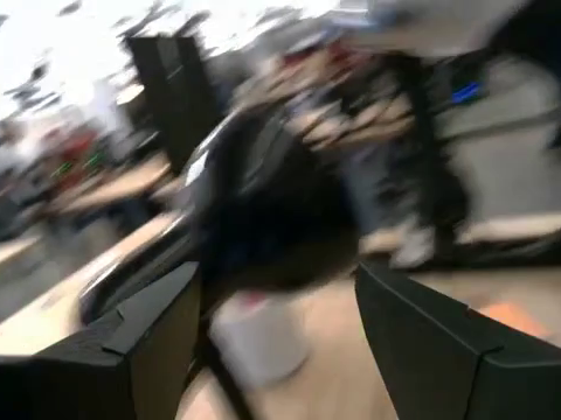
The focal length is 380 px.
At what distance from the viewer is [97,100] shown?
3878 mm

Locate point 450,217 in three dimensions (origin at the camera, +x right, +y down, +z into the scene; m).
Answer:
(0.264, 0.012, 0.615)

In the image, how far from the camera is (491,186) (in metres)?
2.634

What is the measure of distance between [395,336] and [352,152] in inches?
76.72

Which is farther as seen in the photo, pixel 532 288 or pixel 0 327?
pixel 0 327

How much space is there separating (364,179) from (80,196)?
215.3 centimetres

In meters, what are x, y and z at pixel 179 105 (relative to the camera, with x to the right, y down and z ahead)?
(-0.667, -0.687, 2.442)

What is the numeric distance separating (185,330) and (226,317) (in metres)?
0.412

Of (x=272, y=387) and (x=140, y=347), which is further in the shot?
(x=272, y=387)

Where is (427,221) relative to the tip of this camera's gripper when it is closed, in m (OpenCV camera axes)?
(0.234, -0.002, 0.521)

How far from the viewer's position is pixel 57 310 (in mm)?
996

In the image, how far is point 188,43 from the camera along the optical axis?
2589mm

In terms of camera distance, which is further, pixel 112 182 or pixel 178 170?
pixel 112 182

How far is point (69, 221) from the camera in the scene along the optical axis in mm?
3057

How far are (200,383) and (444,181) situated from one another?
1.556 feet

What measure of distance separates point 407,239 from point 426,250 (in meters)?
0.057

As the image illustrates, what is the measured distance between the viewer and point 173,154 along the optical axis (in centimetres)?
235.5

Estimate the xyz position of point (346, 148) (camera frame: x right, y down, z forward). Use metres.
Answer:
(0.331, -0.313, 1.969)

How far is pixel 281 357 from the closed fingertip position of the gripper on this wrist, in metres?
0.428

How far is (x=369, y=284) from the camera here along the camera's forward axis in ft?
0.320

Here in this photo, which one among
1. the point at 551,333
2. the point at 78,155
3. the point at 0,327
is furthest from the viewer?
the point at 78,155

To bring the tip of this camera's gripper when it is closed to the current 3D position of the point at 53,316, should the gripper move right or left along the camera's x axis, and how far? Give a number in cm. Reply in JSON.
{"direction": "left", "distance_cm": 61.4}

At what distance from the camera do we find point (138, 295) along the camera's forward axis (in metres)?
0.077

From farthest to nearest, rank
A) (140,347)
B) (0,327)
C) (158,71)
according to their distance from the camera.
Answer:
(158,71), (0,327), (140,347)

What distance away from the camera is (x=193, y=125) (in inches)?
101.25

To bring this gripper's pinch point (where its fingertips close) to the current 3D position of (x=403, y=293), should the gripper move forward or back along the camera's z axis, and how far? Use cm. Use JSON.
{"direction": "back", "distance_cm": 2.5}

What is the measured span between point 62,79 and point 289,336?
4213 mm
